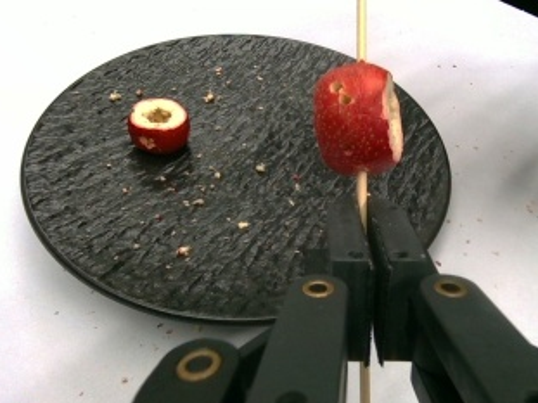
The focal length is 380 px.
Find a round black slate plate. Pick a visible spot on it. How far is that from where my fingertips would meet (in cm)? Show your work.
Where the fingertips would meet: pixel (355, 232), depth ≈ 11.4 cm
Round black slate plate: pixel (111, 194), depth ≈ 16.9 cm
Forward = object depth - fingertip depth = 16.9 - 11.4 = 5.5 cm
Right of the fingertips ≈ -10.6 cm
Down from the fingertips ≈ -1.3 cm
Distance = √(forward² + right² + down²) = √(5.5² + (-10.6)² + (-1.3)²) = 12.0 cm
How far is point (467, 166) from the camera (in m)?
0.239
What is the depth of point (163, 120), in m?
0.196
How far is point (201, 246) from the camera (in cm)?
16.0
